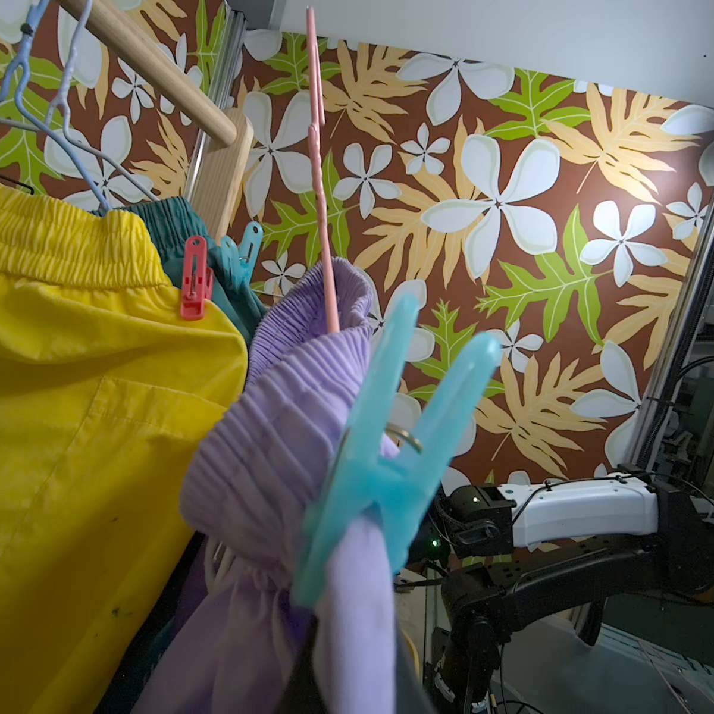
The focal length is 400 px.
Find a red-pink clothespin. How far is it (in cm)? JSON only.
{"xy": [194, 278], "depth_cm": 23.9}
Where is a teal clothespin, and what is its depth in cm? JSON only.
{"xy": [251, 247], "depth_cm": 27.8}
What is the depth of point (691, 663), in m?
0.77
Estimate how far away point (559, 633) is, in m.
0.73
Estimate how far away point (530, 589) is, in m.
0.49
